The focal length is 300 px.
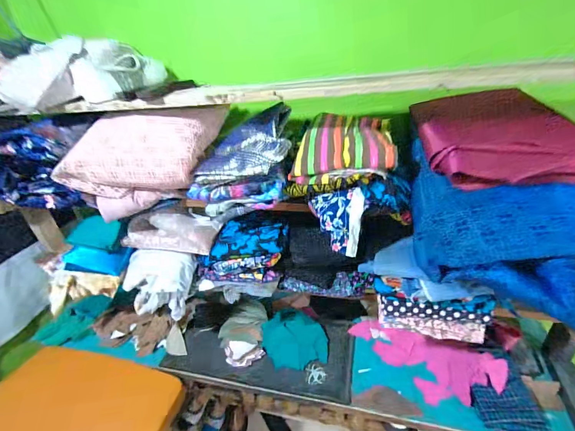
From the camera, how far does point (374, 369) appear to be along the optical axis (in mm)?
822

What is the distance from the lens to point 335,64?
2.643 feet

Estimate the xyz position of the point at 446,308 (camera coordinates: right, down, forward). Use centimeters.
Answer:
(31.1, 18.2, 58.7)

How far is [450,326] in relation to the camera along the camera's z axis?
61.2 cm

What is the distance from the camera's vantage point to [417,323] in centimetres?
63.3

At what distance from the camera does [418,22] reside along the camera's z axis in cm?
71.7

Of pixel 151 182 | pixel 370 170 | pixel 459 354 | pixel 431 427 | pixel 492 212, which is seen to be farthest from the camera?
pixel 459 354

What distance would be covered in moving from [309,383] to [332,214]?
49.9 cm

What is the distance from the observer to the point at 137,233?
758 millimetres

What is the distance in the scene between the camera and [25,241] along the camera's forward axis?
1159mm

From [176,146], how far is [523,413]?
934 millimetres

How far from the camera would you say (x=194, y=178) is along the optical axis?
0.60 m

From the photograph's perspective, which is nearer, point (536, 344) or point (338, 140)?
point (338, 140)

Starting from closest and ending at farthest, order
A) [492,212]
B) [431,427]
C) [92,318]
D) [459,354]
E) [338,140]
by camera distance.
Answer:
[492,212], [338,140], [431,427], [459,354], [92,318]

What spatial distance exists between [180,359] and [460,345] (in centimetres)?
78.4

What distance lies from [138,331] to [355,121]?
947 millimetres

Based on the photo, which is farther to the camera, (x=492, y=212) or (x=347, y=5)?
(x=347, y=5)

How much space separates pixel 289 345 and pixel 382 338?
0.28 meters

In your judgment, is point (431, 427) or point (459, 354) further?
point (459, 354)

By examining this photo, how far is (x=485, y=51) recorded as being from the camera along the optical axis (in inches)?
25.67

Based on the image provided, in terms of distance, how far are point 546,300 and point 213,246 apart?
0.61m

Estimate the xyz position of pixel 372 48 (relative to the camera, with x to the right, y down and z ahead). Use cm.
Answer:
(21.9, -43.2, 77.6)

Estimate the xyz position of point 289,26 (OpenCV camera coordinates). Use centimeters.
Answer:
(0.5, -49.8, 79.1)
